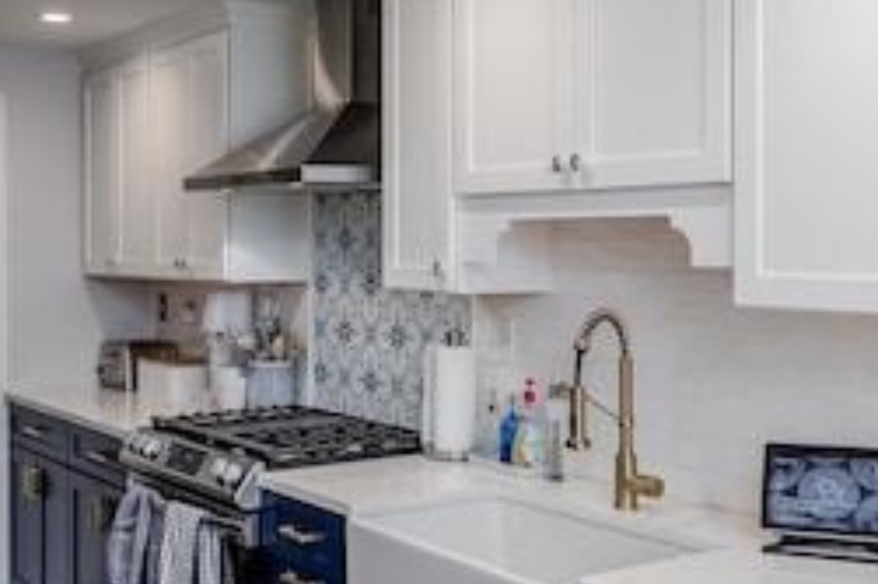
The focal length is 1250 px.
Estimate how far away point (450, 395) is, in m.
3.492
